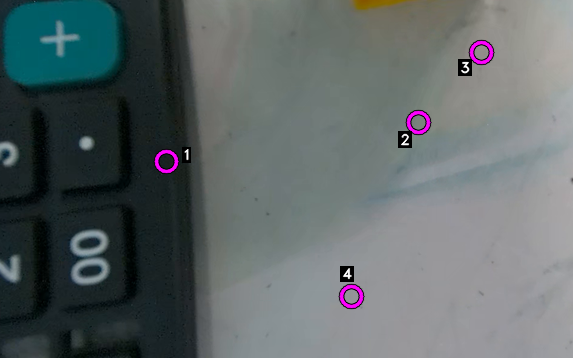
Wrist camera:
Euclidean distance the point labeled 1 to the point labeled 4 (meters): 0.046
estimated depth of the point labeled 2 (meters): 0.090
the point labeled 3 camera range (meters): 0.087
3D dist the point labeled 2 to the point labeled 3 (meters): 0.022
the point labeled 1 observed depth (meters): 0.092
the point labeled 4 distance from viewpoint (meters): 0.089
